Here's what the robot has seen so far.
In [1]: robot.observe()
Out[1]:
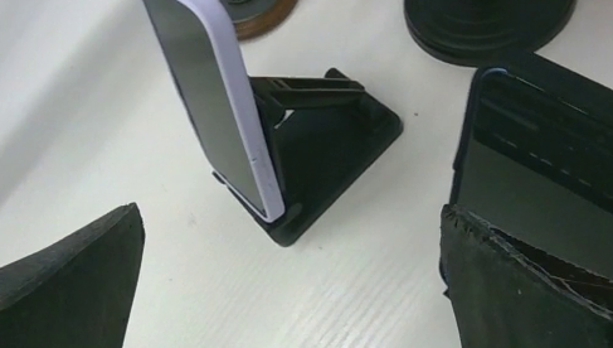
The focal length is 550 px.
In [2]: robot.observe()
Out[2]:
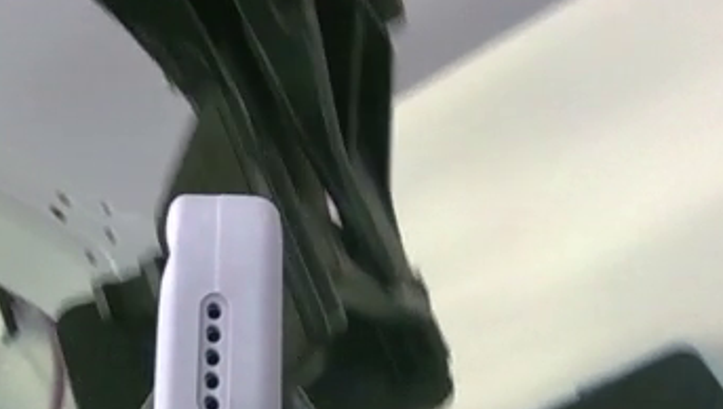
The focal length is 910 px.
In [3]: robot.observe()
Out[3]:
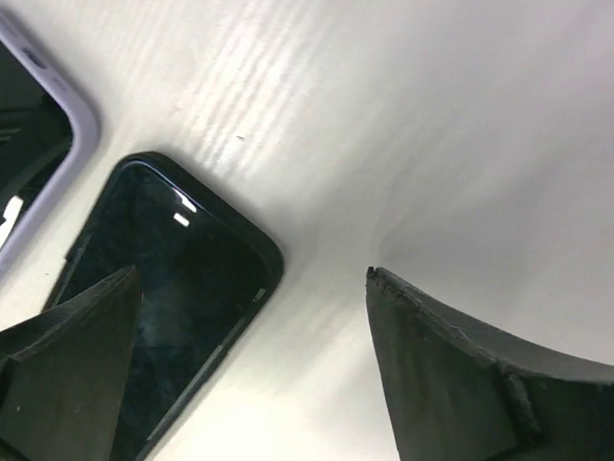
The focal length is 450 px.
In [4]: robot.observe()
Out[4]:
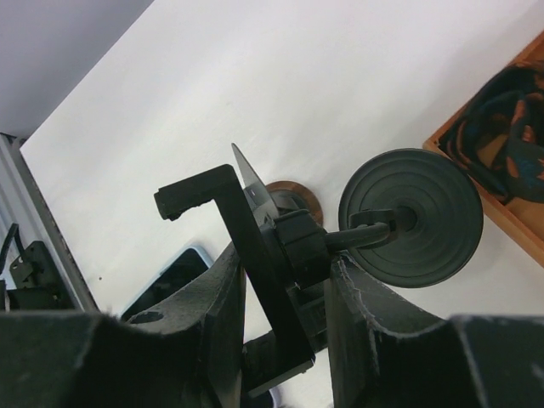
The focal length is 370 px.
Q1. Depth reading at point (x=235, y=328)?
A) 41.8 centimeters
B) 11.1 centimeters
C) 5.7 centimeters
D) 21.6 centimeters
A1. B

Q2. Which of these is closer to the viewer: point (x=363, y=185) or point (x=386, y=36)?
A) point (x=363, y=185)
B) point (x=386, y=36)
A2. A

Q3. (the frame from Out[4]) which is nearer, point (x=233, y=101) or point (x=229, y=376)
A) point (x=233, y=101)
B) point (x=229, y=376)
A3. B

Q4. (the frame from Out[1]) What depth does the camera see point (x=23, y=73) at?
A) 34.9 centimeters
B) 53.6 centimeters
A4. B

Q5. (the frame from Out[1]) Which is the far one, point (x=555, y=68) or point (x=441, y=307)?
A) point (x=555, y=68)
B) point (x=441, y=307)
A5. B

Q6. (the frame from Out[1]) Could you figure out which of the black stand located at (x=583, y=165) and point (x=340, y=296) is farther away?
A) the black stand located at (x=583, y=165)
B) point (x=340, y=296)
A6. B

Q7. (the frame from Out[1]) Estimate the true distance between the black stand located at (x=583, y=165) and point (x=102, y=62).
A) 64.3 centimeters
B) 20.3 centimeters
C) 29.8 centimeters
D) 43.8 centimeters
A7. D

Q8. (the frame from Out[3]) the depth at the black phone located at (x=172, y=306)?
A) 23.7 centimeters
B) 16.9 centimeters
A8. B

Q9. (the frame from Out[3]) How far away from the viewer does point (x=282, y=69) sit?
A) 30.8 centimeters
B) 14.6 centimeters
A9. B

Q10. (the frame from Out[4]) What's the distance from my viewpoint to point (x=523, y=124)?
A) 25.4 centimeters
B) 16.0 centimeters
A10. A

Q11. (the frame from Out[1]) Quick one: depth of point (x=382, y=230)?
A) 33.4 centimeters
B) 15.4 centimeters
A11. A

